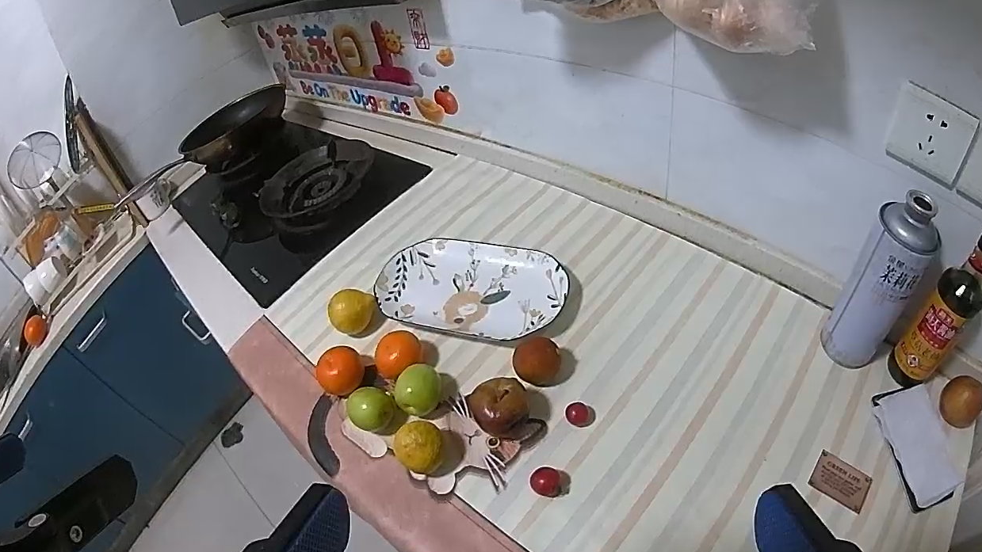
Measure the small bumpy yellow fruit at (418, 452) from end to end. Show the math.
Real size ≈ 5.7 cm
Opposite edges: (418, 420), (418, 473)
Apparent size = 473 - 420 = 53 px
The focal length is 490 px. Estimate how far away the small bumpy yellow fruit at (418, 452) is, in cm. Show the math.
Distance = focal length × real size / apparent size = 490 × 5.7 / 53 = 52.7 cm
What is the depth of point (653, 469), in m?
0.51
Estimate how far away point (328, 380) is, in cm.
56.6
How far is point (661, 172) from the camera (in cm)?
64.9
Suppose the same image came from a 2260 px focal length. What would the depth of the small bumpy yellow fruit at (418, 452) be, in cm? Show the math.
Distance = focal length × real size / apparent size = 2260 × 5.7 / 53 = 243.1 cm
